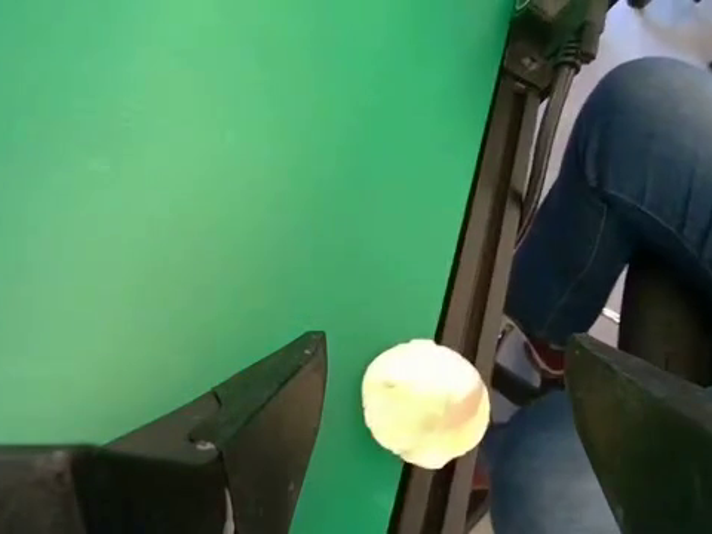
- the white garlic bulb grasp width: 1.2 inches
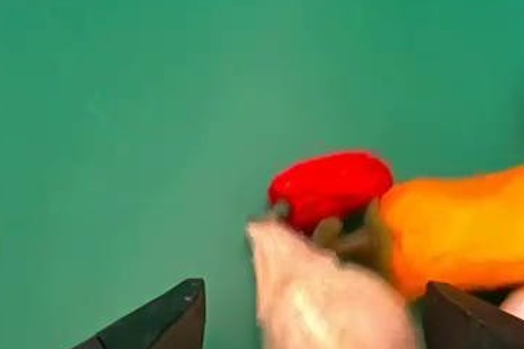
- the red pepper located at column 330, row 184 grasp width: 0.7 inches
